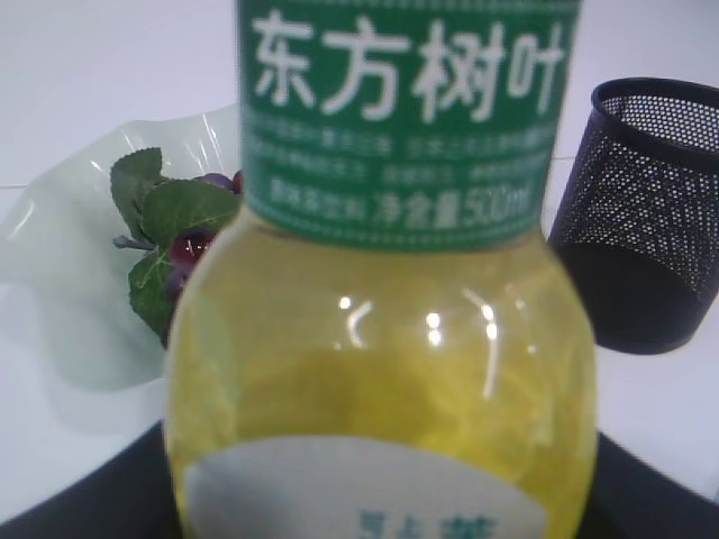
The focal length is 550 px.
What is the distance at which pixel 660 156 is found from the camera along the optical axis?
0.209 metres

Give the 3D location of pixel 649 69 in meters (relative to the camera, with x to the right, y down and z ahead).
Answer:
(0.316, -0.199, 0.608)

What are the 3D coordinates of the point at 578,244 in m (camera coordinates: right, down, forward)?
(0.100, -0.003, 0.253)

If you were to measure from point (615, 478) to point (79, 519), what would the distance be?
0.222 ft

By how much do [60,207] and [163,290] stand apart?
2.37 inches

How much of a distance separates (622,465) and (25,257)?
0.213 m

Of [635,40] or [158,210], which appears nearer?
[158,210]

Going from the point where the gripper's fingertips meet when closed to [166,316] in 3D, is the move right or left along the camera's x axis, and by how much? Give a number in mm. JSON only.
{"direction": "left", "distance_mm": 82}

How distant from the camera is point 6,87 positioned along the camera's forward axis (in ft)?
1.520

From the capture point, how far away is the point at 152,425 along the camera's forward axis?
0.698 feet

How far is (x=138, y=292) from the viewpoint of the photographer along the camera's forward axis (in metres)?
0.238

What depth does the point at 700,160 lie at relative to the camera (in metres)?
0.203

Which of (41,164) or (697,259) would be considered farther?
(41,164)

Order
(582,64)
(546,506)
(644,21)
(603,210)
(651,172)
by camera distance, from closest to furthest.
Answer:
(546,506), (651,172), (603,210), (582,64), (644,21)

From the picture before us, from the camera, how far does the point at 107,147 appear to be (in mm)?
275

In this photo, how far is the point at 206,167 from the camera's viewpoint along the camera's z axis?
0.310 m

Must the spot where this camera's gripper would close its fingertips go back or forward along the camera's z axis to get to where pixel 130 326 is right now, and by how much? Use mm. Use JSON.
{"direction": "forward", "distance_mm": 107}

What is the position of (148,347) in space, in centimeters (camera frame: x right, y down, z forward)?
(-8.3, 3.8, 21.8)

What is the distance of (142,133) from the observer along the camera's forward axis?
289 mm

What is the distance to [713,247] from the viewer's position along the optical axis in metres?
0.225

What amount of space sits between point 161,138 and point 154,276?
0.096m

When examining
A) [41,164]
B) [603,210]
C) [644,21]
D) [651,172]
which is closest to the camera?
[651,172]

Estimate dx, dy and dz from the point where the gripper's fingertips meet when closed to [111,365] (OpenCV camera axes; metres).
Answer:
(-0.085, 0.007, 0.066)

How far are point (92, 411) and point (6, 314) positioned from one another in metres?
0.078

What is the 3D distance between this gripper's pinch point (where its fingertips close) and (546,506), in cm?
4.8

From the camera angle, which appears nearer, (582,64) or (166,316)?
(166,316)

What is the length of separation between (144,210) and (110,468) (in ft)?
0.543
